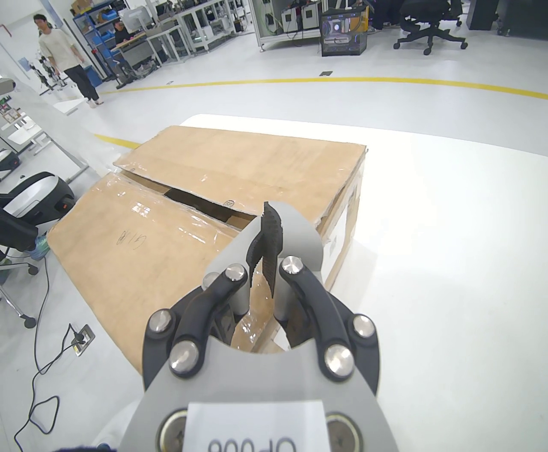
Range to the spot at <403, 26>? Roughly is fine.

Approximately 76 in

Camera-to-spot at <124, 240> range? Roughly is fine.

Approximately 8 in

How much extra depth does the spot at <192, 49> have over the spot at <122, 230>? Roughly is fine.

Approximately 139 in

